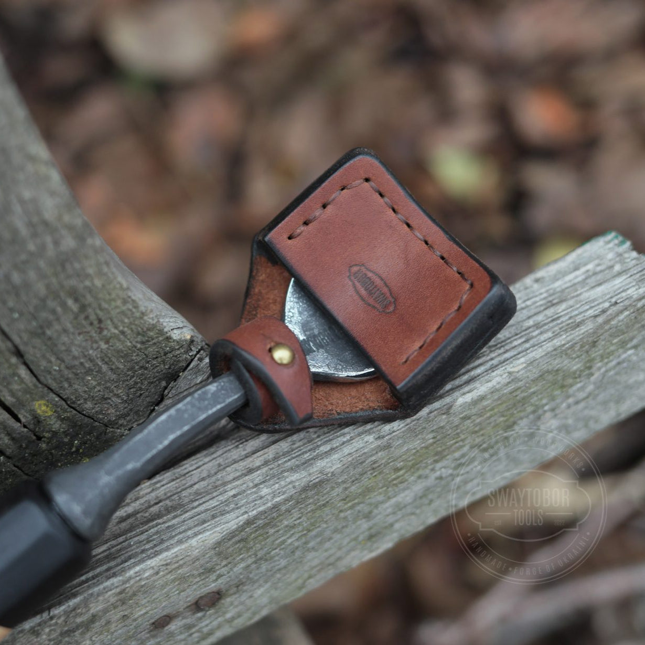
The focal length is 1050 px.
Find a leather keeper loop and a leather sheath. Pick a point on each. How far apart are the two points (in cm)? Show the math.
Leather keeper loop: pixel (265, 371), depth ≈ 30.6 cm
Leather sheath: pixel (377, 288), depth ≈ 33.0 cm
Difference in the image plane ≈ 4.2 cm
Depth difference = 33.0 − 30.6 = 2.4 cm
Total distance = √(difference in the image plane² + depth difference²) = √(4.2² + 2.4²) = 4.8 cm
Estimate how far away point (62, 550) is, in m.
0.283
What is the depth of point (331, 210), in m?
0.337
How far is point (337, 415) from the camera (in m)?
0.326
